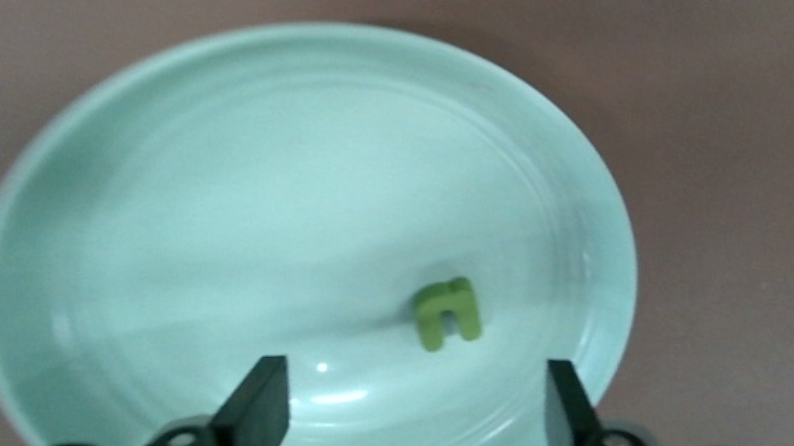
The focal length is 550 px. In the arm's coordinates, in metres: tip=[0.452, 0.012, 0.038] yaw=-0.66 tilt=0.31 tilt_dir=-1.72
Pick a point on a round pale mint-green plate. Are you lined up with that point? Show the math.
Round pale mint-green plate: at (256, 194)
Spot straight below the gripper: (409, 311)
Gap right in the picture ≈ -0.046 m
Gap up in the picture ≈ 0.050 m
Picture right, in the arm's axes = (cos(yaw), sin(yaw)) = (cos(-0.66), sin(-0.66)) = (0.790, -0.613)
Picture up, in the arm's axes = (-sin(yaw), cos(yaw)) = (0.613, 0.790)
Move = gap right · picture right + gap up · picture up = -0.046 · (0.790, -0.613) + 0.050 · (0.613, 0.790) = (-0.006, 0.068) m
New position = tip + move = (0.452, 0.012) + (-0.006, 0.068) = (0.446, 0.080) m
Length of the move = √((-0.006)² + 0.068²) = 0.068 m
Lined up (within 0.02 m)? 0.068 ≥ 0.02, so no
